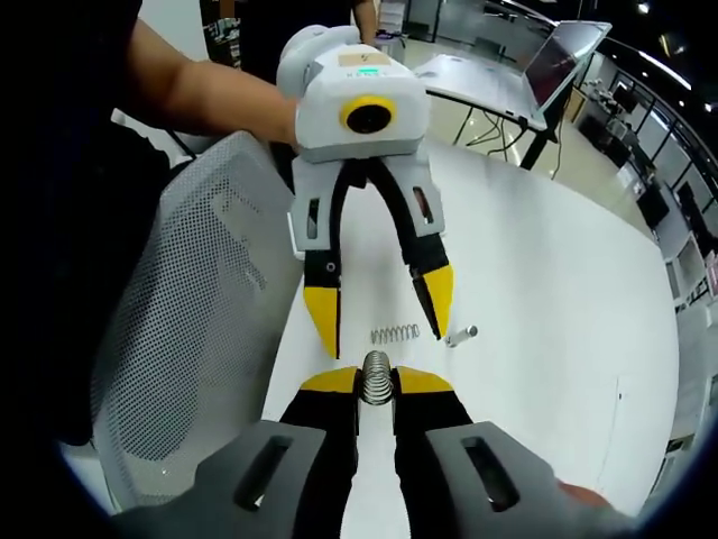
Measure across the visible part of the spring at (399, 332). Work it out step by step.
Actual size ≈ 5.6 cm
Edge pixels: (370, 337), (419, 330)
Size in pixels = √((419 - 370)² + (337 - 330)²) = 49 px
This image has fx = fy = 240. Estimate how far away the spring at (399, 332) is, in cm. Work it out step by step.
Distance = focal length × actual size / size in pixels = 240 × 5.6 / 49 = 27.4 cm
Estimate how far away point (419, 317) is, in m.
0.266
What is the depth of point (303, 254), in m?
0.140
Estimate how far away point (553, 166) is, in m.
1.598
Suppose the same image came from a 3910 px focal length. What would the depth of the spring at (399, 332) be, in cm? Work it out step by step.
Distance = focal length × actual size / size in pixels = 3910 × 5.6 / 49 = 446.9 cm
